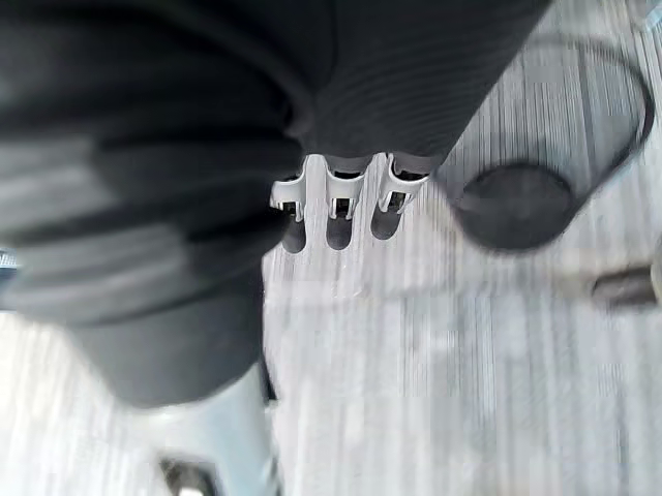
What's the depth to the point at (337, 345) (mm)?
Roughly 638 millimetres from the viewpoint.
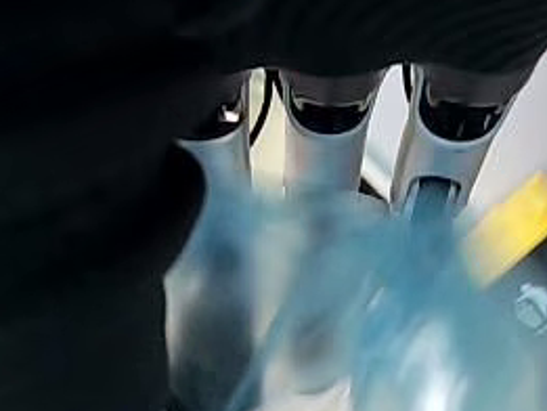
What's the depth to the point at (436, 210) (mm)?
Roughly 119 millimetres from the viewpoint.
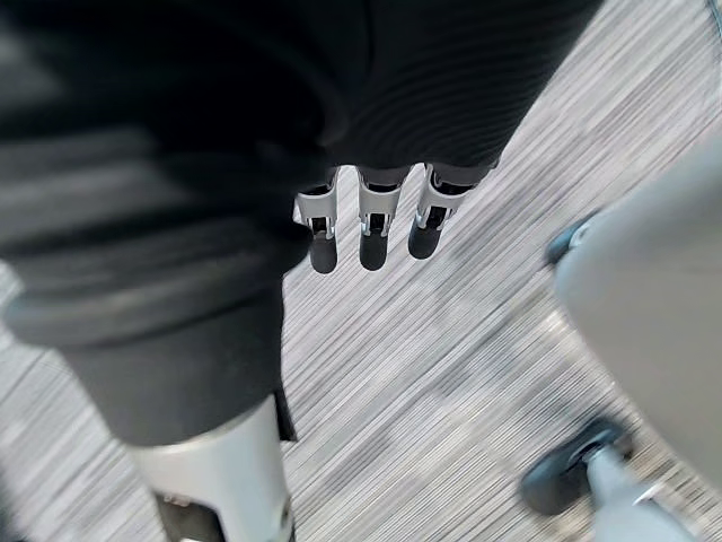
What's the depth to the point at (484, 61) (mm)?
Roughly 50 millimetres from the viewpoint.
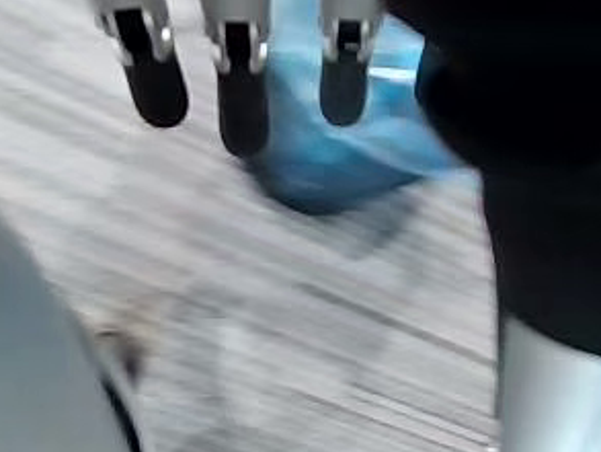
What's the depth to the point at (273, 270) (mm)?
Roughly 617 millimetres from the viewpoint.
